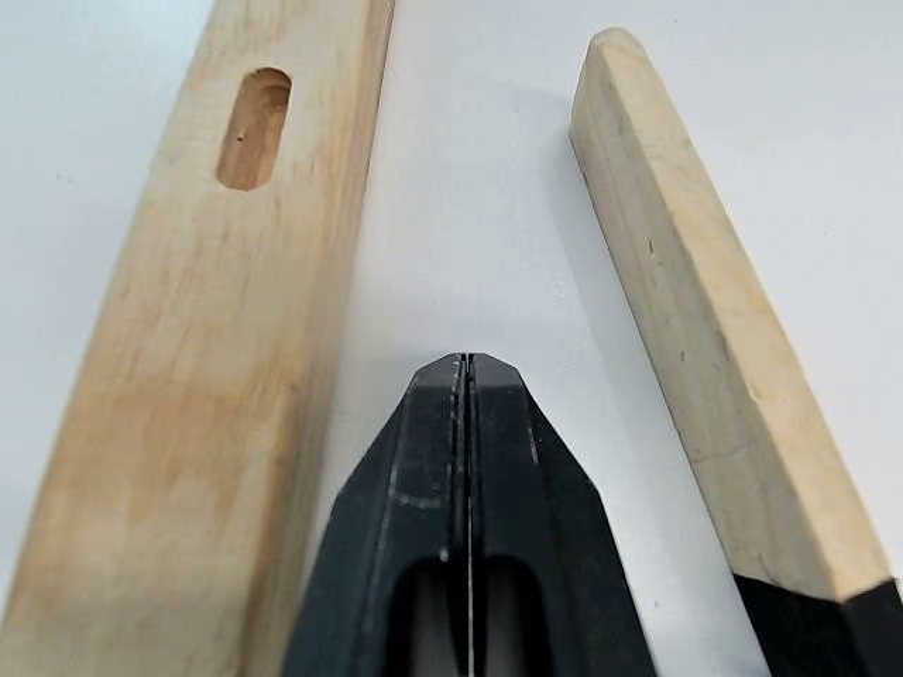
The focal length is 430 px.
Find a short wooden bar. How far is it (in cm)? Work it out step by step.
Position in the image: (706, 325)
Edge pixels: (662, 388), (787, 339)
Span in pixels = √((787 - 662)² + (388 - 339)²) = 134 px
Real span ≈ 2.7 cm
Distance = focal length · real span / span in pixels = 430 · 2.7 / 134 = 8.7 cm
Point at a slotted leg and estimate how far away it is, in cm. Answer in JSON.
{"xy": [184, 351], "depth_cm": 7.1}
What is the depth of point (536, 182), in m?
0.12
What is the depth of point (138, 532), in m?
0.06
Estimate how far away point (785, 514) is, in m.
0.07
